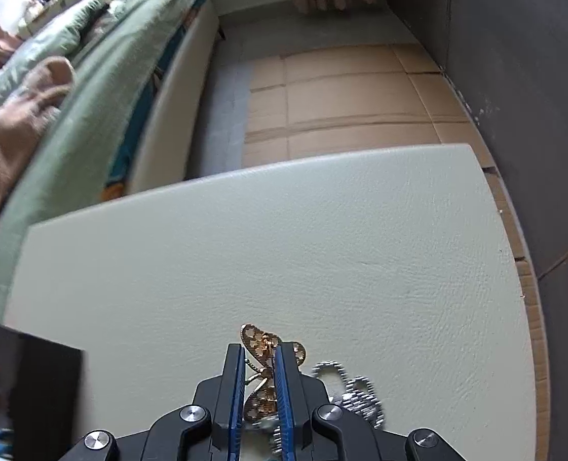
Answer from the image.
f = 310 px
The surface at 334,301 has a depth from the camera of 0.163 m.
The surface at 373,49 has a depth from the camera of 1.013 m.
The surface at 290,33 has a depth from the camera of 1.183 m.
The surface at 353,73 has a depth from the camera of 0.951 m.
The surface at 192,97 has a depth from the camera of 0.827 m.
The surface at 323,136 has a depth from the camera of 0.825 m.
